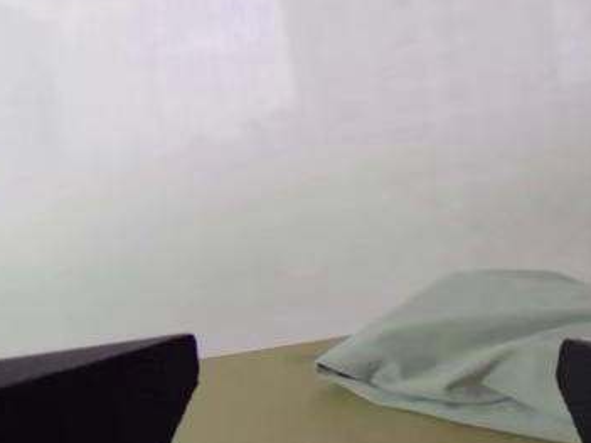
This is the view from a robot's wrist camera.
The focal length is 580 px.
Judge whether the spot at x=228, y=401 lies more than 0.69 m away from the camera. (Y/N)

N

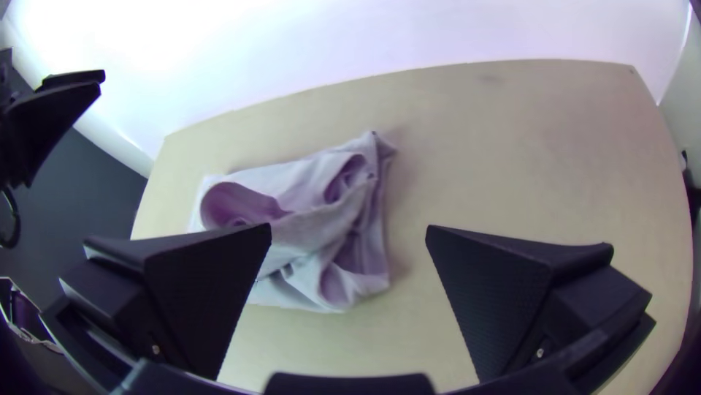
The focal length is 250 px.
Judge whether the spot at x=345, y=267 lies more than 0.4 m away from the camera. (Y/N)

N

